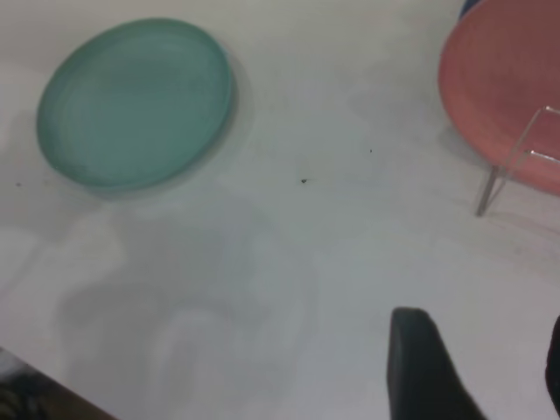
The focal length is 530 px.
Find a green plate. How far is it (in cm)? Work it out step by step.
Position in the image: (136, 101)
Edges: (50, 163), (221, 49)
Size in the image = √((221 − 50)² + (163 − 49)²) = 206 px
Real size ≈ 20.2 cm
Distance = focal length × real size ÷ size in the image = 530 × 20.2 ÷ 206 = 52.0 cm
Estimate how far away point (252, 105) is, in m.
0.519
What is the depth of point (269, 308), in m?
0.428
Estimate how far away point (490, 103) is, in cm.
41.4
